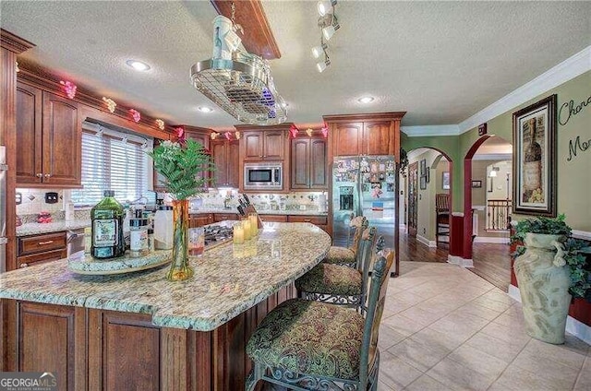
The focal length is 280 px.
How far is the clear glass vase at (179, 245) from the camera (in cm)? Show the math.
Edges: (180, 199), (180, 281)
Actual size ≈ 33.9 cm
Size in pixels = 281 - 199 = 82 px
Distance = focal length * actual size / size in pixels = 280 * 33.9 / 82 = 115.8 cm
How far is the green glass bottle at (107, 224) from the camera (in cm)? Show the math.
Edges: (107, 190), (106, 259)
Actual size ≈ 30.4 cm
Size in pixels = sqrt((107 - 106)^2 + (259 - 190)^2) = 69 px
Distance = focal length * actual size / size in pixels = 280 * 30.4 / 69 = 123.4 cm
